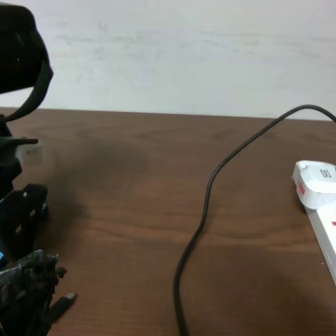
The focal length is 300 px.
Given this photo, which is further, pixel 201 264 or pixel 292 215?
pixel 292 215

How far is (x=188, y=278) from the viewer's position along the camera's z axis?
28.7 cm

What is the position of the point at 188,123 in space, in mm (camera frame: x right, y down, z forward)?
(40, -85, 584)

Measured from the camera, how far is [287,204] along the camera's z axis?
1.220 feet

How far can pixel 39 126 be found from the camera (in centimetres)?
59.0

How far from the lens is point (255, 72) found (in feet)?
1.805

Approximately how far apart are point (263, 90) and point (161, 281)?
1.391ft

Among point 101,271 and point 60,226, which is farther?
point 60,226

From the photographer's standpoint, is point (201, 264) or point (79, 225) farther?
point (79, 225)

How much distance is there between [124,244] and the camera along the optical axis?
0.328m

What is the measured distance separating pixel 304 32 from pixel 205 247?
0.419 metres

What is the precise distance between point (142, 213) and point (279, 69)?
378mm

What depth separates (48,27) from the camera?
564 mm

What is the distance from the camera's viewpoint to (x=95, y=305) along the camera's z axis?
0.268 metres

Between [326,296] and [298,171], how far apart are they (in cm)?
16.4

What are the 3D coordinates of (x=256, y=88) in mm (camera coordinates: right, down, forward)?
(171, -153, 565)

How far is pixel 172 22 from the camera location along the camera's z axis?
528mm
